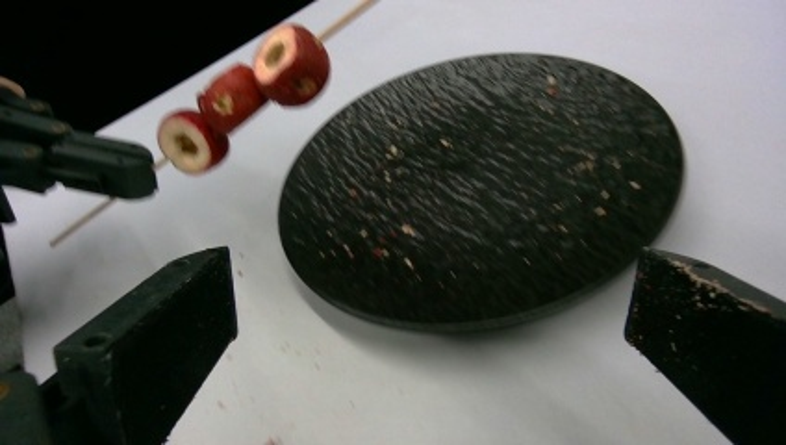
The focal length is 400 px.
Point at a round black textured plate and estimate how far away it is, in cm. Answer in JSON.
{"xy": [481, 188], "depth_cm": 21.7}
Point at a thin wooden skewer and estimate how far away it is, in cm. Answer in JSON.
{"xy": [334, 30], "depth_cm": 44.8}
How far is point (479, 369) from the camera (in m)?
0.166
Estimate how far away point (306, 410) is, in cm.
17.5
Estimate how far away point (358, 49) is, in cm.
39.6
